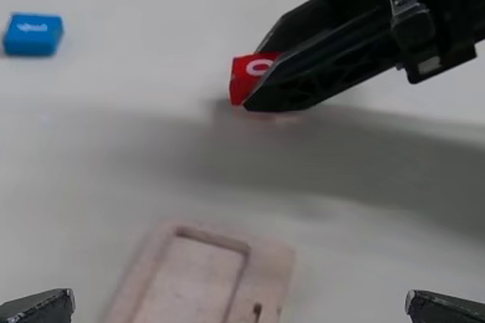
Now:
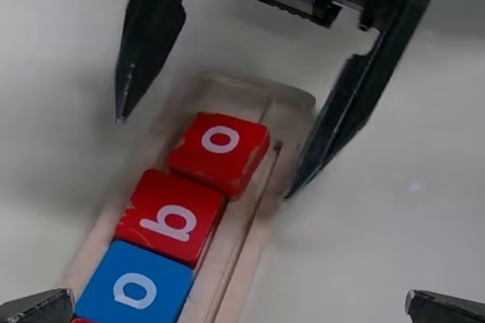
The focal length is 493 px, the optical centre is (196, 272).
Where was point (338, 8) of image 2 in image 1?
moved
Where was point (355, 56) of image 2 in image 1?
moved
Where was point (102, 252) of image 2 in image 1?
out of view
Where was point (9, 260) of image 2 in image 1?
out of view
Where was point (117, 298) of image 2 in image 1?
out of view
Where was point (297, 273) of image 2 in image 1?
out of view
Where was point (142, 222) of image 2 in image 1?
out of view
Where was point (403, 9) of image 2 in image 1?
moved
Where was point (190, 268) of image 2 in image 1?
out of view
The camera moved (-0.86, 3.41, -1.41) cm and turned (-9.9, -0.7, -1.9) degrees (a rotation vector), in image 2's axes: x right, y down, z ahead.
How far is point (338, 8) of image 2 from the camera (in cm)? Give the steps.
Same point in image 1: it moved, so can't triangulate
Depth ≈ 17.9 cm
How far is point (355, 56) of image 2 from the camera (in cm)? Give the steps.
Same point in image 1: it moved, so can't triangulate
Depth ≈ 16.1 cm
